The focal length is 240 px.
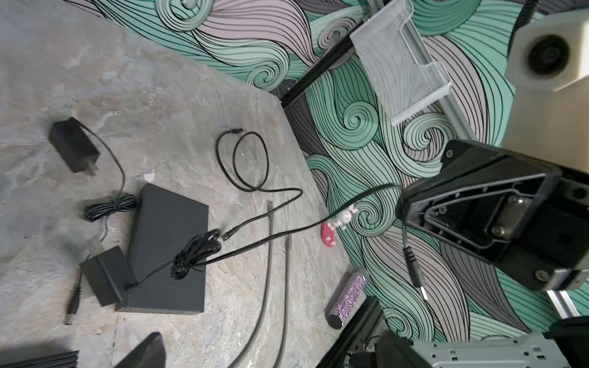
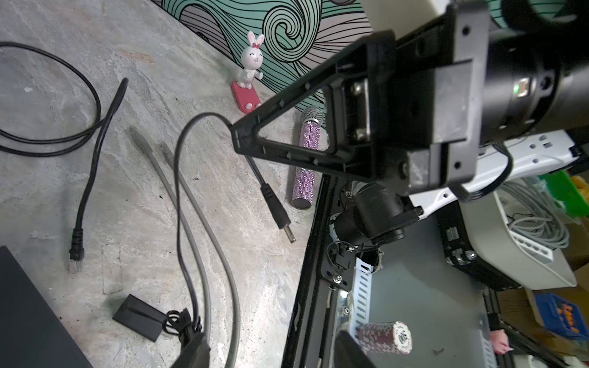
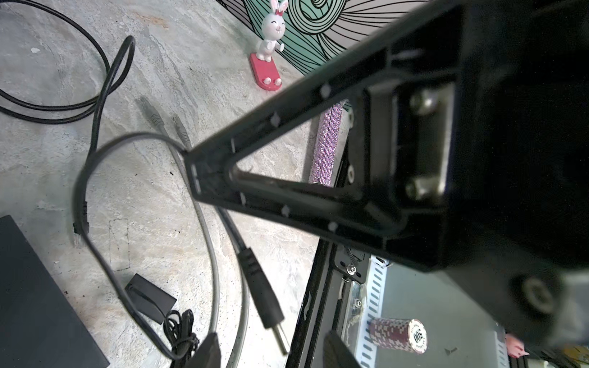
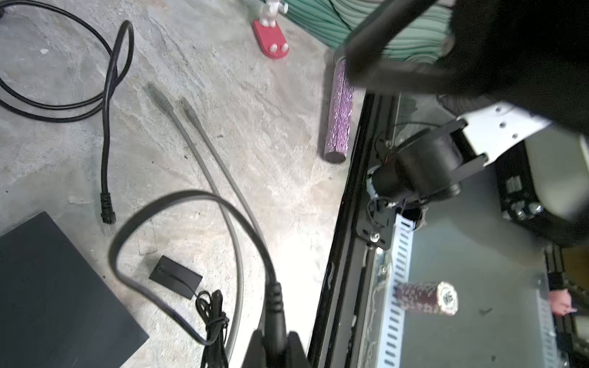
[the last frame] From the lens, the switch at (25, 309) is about 7 in away.
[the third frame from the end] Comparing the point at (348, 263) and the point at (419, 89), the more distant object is the point at (348, 263).
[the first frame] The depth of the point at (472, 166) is 7 in.
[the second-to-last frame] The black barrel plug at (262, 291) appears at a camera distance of 3 in.
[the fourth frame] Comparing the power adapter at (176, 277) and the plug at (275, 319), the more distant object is the power adapter.
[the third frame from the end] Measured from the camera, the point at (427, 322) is 20 in away.
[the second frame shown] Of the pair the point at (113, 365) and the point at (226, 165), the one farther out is the point at (226, 165).
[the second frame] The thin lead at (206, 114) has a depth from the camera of 17 in.
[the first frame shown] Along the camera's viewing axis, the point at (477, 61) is 27 in out.
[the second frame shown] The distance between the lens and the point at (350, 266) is 17 in.
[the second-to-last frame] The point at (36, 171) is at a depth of 9 in.
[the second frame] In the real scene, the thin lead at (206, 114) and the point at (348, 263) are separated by 14 in, point to point.
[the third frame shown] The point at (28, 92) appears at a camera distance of 10 in.
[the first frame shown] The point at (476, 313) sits 27 in from the camera.
